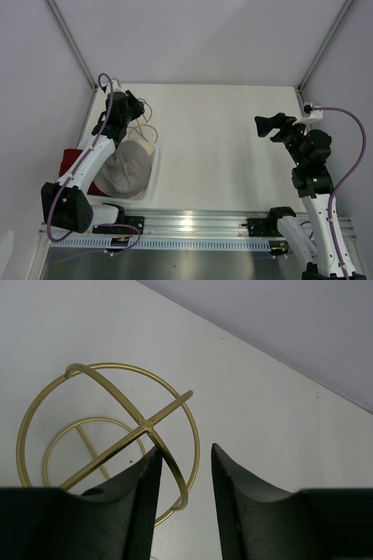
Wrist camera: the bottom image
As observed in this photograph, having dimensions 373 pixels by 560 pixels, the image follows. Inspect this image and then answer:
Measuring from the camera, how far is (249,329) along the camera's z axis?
508 millimetres

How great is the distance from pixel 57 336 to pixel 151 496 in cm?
35.4

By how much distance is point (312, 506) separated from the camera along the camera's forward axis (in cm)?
3.5

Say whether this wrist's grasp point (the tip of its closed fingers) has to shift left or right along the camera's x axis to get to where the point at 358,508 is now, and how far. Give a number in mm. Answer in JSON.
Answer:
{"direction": "right", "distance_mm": 27}

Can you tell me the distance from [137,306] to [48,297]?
0.144 meters

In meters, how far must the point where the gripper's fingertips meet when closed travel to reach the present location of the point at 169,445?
0.250

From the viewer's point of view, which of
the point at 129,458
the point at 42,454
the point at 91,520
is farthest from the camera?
the point at 129,458

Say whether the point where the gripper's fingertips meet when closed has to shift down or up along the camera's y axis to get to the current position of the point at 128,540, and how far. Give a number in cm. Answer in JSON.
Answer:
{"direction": "down", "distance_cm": 1.8}

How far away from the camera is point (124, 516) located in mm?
62

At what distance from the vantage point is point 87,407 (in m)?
0.349

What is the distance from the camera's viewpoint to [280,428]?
0.534 meters

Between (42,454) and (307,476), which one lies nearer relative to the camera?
(42,454)

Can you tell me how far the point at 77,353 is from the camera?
0.359 metres

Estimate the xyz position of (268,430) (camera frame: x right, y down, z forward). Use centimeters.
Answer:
(18.0, 2.0, 51.3)

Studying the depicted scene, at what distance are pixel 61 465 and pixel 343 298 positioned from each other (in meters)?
0.542

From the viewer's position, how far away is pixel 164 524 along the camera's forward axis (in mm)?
364

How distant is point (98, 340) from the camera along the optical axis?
380 mm

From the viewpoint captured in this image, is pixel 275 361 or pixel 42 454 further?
pixel 275 361

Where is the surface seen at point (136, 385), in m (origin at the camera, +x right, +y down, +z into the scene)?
(-0.090, -0.063, 0.393)

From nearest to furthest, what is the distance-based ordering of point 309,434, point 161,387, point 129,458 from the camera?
1. point 129,458
2. point 161,387
3. point 309,434

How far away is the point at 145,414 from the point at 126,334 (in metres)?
0.149

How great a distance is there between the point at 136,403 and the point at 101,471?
12.2cm

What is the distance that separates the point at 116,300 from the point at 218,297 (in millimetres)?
194

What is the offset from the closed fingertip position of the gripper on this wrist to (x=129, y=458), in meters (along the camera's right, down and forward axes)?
(-0.092, 0.041, 0.211)

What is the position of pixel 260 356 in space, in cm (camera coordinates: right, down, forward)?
(17.6, -16.1, 55.6)

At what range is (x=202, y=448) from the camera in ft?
1.394

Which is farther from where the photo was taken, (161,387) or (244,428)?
(244,428)
